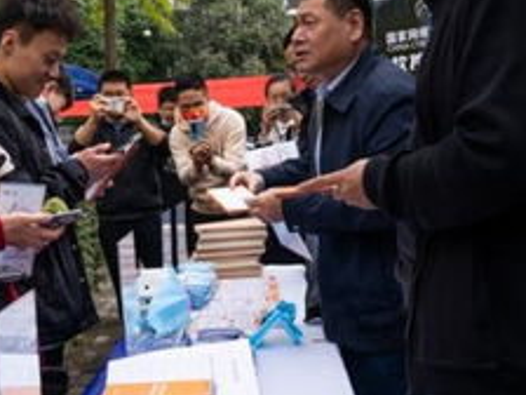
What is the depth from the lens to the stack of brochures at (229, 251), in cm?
347.5
